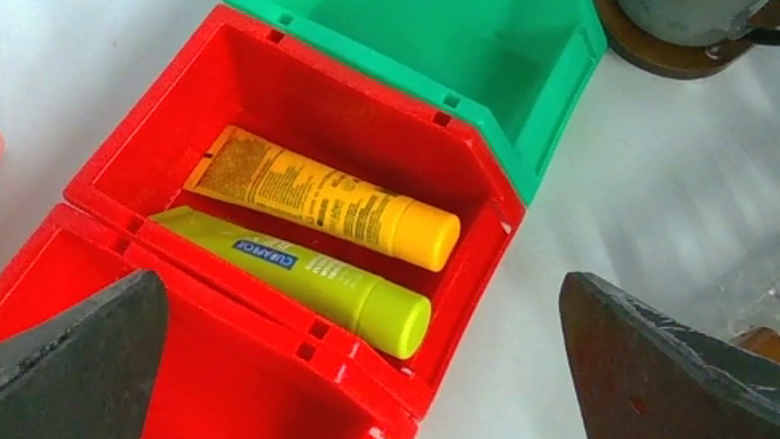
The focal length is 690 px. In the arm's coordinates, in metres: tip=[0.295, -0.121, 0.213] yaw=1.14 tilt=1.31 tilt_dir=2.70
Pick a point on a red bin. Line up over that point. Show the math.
Red bin: pixel (141, 116)
Going straight down, the gripper lands at: (347, 400)
Error right in the image ≈ -0.095 m
Error up in the image ≈ 0.121 m
Image right, in the arm's axes = (cos(yaw), sin(yaw)) = (cos(1.14), sin(1.14)) = (0.418, 0.909)
Image up, in the arm's axes = (-sin(yaw), cos(yaw)) = (-0.909, 0.418)
Move = error right × image right + error up × image up = -0.095 × (0.418, 0.909) + 0.121 × (-0.909, 0.418) = (-0.150, -0.036) m
New position = tip + move = (0.295, -0.121) + (-0.150, -0.036) = (0.145, -0.157) m
Length of the move = √((-0.150)² + (-0.036)²) = 0.154 m
Lined up already (within 0.02 m)? 0.154 ≥ 0.02, so no
